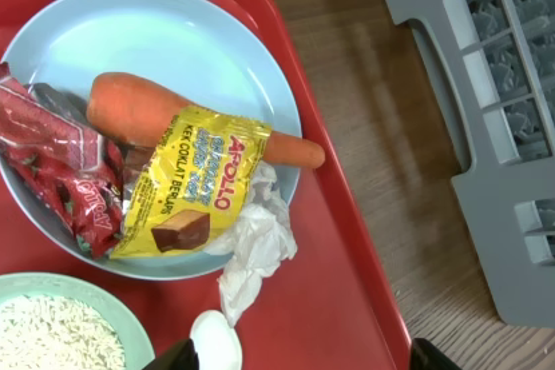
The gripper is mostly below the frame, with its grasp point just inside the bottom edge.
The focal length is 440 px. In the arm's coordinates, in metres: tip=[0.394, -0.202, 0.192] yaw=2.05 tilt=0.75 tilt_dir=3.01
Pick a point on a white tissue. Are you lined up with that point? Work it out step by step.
White tissue: pixel (260, 238)
Going straight down, the gripper lands at: (151, 298)
Offset right in the picture ≈ 0.047 m
Offset up in the picture ≈ 0.036 m
Picture right, in the arm's axes = (cos(yaw), sin(yaw)) = (cos(2.05), sin(2.05)) = (-0.461, 0.887)
Picture up, in the arm's axes = (-sin(yaw), cos(yaw)) = (-0.887, -0.461)
Move = offset right × picture right + offset up × picture up = 0.047 × (-0.461, 0.887) + 0.036 × (-0.887, -0.461) = (-0.054, 0.025) m
Goal = tip + move = (0.394, -0.202) + (-0.054, 0.025) = (0.340, -0.177) m
Length of the move = √((-0.054)² + 0.025²) = 0.060 m
Lined up (within 0.02 m)? 0.060 ≥ 0.02, so no
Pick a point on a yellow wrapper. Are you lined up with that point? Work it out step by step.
Yellow wrapper: pixel (191, 187)
Going straight down, the gripper lands at: (151, 298)
Offset right in the picture ≈ 0.003 m
Offset up in the picture ≈ 0.058 m
Picture right, in the arm's axes = (cos(yaw), sin(yaw)) = (cos(2.05), sin(2.05)) = (-0.461, 0.887)
Picture up, in the arm's axes = (-sin(yaw), cos(yaw)) = (-0.887, -0.461)
Move = offset right × picture right + offset up × picture up = 0.003 × (-0.461, 0.887) + 0.058 × (-0.887, -0.461) = (-0.053, -0.024) m
Goal = tip + move = (0.394, -0.202) + (-0.053, -0.024) = (0.341, -0.226) m
Length of the move = √((-0.053)² + (-0.024)²) = 0.058 m
Lined up (within 0.02 m)? 0.058 ≥ 0.02, so no
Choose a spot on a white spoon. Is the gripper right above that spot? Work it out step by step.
White spoon: pixel (215, 341)
Going straight down, the gripper lands at: (151, 298)
Offset right in the picture ≈ 0.039 m
Offset up in the picture ≈ -0.027 m
Picture right, in the arm's axes = (cos(yaw), sin(yaw)) = (cos(2.05), sin(2.05)) = (-0.461, 0.887)
Picture up, in the arm's axes = (-sin(yaw), cos(yaw)) = (-0.887, -0.461)
Move = offset right × picture right + offset up × picture up = 0.039 × (-0.461, 0.887) + (-0.027) × (-0.887, -0.461) = (0.006, 0.047) m
Goal = tip + move = (0.394, -0.202) + (0.006, 0.047) = (0.400, -0.155) m
Length of the move = √(0.006² + 0.047²) = 0.047 m
Lined up (within 0.02 m)? 0.047 ≥ 0.02, so no
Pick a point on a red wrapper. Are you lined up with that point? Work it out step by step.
Red wrapper: pixel (63, 158)
Going straight down, the gripper lands at: (151, 298)
Offset right in the picture ≈ -0.054 m
Offset up in the picture ≈ 0.074 m
Picture right, in the arm's axes = (cos(yaw), sin(yaw)) = (cos(2.05), sin(2.05)) = (-0.461, 0.887)
Picture up, in the arm's axes = (-sin(yaw), cos(yaw)) = (-0.887, -0.461)
Move = offset right × picture right + offset up × picture up = -0.054 × (-0.461, 0.887) + 0.074 × (-0.887, -0.461) = (-0.041, -0.082) m
Goal = tip + move = (0.394, -0.202) + (-0.041, -0.082) = (0.353, -0.284) m
Length of the move = √((-0.041)² + (-0.082)²) = 0.092 m
Lined up (within 0.02 m)? 0.092 ≥ 0.02, so no
